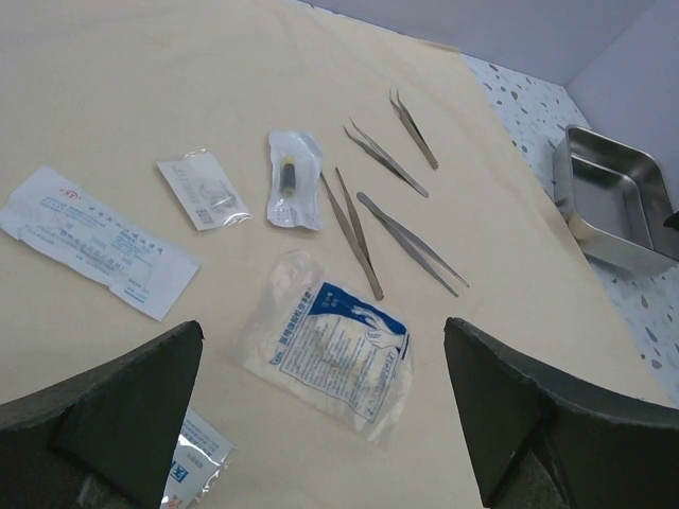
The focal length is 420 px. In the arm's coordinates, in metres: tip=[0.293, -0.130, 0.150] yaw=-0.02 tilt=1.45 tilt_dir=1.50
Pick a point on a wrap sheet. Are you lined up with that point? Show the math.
Wrap sheet: at (114, 87)
Where the gripper would land, going straight down: (237, 412)
Offset right in the picture: about -0.136 m
Offset up in the picture: about 0.235 m
Picture right, in the arm's axes = (cos(yaw), sin(yaw)) = (cos(-0.02), sin(-0.02)) = (1.000, -0.020)
Picture up, in the arm's axes = (-sin(yaw), cos(yaw)) = (0.020, 1.000)
Move = offset right * picture right + offset up * picture up = -0.136 * (1.000, -0.020) + 0.235 * (0.020, 1.000) = (-0.131, 0.238) m
Goal = tip + move = (0.293, -0.130) + (-0.131, 0.238) = (0.162, 0.108) m
Length of the move = sqrt((-0.131)^2 + 0.238^2) = 0.272 m
Lined up (within 0.02 m)? 0.272 >= 0.02, so no
